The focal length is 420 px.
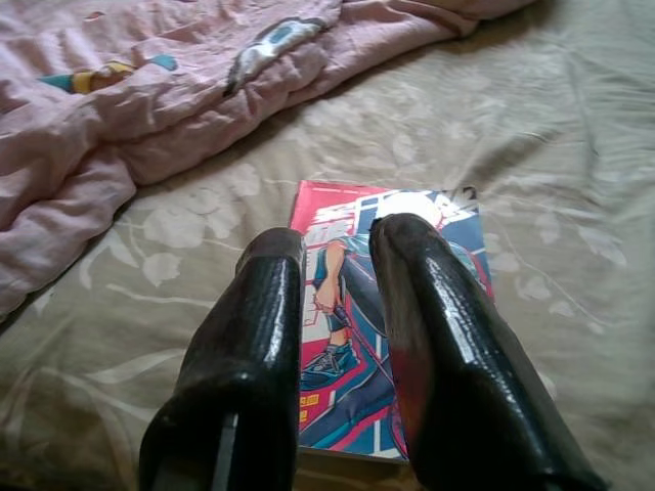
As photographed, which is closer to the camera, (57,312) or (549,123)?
(57,312)

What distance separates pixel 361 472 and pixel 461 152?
0.255 meters

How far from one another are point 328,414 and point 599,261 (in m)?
0.206

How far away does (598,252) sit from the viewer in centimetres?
27.4

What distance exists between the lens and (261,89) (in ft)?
1.089

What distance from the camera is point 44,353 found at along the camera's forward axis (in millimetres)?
233

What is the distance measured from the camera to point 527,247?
276mm

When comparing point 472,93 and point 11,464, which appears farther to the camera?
point 472,93

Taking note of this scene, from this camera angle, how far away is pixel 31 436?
0.227 m

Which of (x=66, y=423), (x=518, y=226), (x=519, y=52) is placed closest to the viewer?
(x=66, y=423)

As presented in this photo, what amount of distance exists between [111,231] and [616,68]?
522 mm

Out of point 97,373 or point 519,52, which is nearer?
point 97,373

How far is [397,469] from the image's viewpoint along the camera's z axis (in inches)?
7.57

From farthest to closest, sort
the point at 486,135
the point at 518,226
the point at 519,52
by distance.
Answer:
the point at 519,52 → the point at 486,135 → the point at 518,226

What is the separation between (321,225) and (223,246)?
0.068m

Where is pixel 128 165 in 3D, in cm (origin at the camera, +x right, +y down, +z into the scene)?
(-14.5, -5.6, 29.4)

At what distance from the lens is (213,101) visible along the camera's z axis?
312 mm

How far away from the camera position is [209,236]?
28.1 centimetres

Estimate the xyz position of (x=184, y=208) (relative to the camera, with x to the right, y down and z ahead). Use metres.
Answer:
(-0.104, -0.025, 0.296)

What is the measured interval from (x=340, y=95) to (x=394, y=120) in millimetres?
63

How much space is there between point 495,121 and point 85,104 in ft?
1.091

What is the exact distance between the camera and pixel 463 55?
0.457 m

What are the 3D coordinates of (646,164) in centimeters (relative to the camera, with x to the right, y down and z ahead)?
(26.2, -6.5, 33.5)
